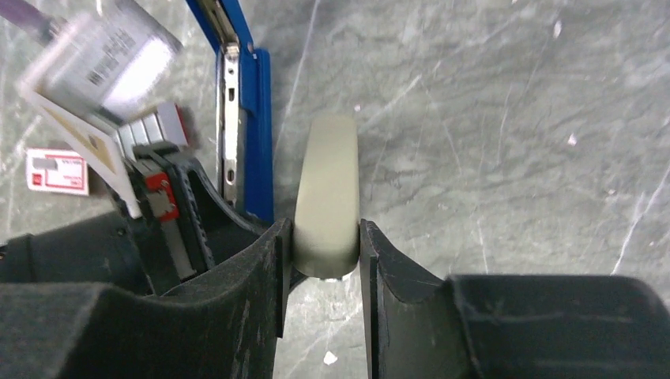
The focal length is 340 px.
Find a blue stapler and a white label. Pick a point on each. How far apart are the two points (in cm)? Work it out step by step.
Blue stapler: at (257, 118), depth ≈ 24.5 cm
White label: at (58, 172), depth ≈ 28.8 cm
Offset across the image ≈ 18.4 cm
Depth offset = 28.8 − 24.5 = 4.3 cm
Straight-line distance = √(offset across the image² + depth offset²) = √(18.4² + 4.3²) = 18.9 cm
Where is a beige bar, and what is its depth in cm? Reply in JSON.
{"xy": [325, 189], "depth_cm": 15.6}
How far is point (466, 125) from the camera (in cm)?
21.9
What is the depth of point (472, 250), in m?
0.222
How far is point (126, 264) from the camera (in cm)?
13.8
